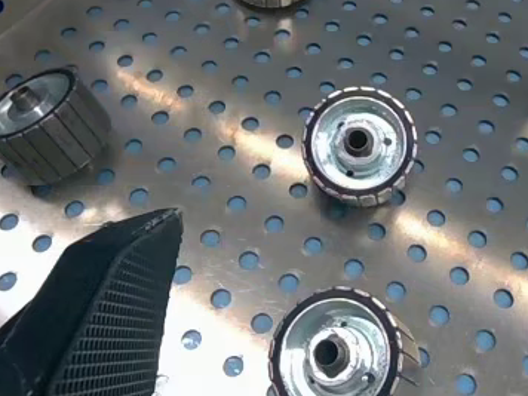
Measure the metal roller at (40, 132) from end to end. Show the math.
True size ≈ 3.7 cm
Edges: (9, 164), (86, 88)
Apparent size = √((86 − 9)² + (164 − 88)²) = 108 px
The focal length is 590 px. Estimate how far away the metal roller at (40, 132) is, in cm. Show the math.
Distance from the camera = focal length × true size / apparent size = 590 × 3.7 / 108 = 20.2 cm
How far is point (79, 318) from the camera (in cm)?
6.7
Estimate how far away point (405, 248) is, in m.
0.214
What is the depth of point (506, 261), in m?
0.212
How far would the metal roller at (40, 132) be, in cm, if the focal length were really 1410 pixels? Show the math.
Distance from the camera = focal length × true size / apparent size = 1410 × 3.7 / 108 = 48.3 cm
